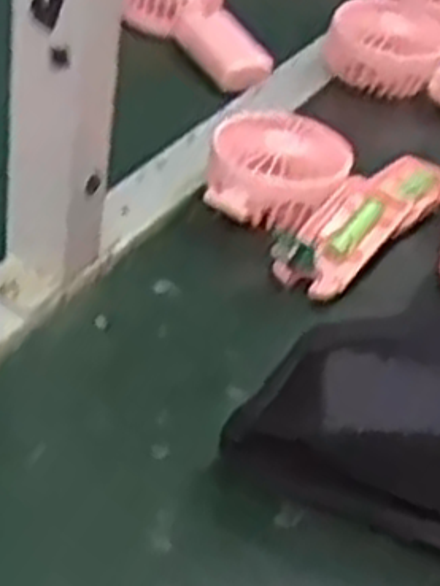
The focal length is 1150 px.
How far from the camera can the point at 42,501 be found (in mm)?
522

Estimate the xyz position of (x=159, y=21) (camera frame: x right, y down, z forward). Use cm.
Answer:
(-5.0, -22.0, 94.0)

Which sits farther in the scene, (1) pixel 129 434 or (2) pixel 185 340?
(2) pixel 185 340

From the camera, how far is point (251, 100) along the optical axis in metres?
0.836

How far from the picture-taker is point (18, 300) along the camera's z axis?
2.067ft

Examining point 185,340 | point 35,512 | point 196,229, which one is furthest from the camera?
point 196,229

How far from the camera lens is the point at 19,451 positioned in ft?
1.780

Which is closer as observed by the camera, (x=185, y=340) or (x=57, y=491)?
(x=57, y=491)

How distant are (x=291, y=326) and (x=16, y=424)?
6.89 inches

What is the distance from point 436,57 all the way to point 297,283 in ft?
0.967

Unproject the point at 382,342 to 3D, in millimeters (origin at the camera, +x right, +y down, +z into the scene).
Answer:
(72, 22, 524)

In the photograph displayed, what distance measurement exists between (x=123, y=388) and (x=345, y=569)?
0.498 ft

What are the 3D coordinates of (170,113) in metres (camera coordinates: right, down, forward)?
(-0.039, -0.138, 0.890)

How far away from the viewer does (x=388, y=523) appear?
527 millimetres

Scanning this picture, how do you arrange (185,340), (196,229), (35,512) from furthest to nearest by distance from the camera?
(196,229)
(185,340)
(35,512)

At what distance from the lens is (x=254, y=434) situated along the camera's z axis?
533 mm

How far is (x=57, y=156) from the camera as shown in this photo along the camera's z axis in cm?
59.0

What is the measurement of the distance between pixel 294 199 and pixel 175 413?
18.0 centimetres

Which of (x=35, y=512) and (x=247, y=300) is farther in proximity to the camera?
(x=247, y=300)

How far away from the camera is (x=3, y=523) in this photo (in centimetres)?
50.5

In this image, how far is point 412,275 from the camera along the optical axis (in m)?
0.693

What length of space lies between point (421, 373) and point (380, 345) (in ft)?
0.076

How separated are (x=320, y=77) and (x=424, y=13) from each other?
101 mm
